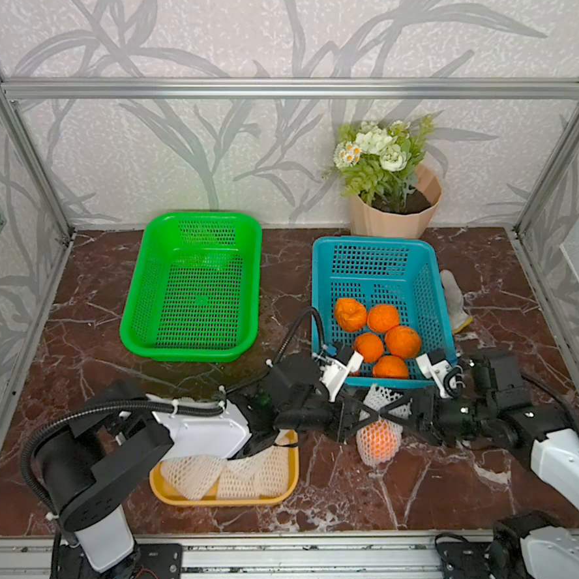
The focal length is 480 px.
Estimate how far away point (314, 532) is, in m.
0.792
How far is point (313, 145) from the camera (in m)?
1.095
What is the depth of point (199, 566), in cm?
76.5
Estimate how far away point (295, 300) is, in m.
1.091
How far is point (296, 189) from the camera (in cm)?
119.1
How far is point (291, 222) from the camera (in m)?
1.261
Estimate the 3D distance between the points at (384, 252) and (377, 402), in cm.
38.8
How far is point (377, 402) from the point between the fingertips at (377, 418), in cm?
2.8
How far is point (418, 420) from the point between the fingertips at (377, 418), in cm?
8.5
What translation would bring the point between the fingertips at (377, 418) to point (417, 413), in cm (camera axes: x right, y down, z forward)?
4.5, -2.9, -7.0
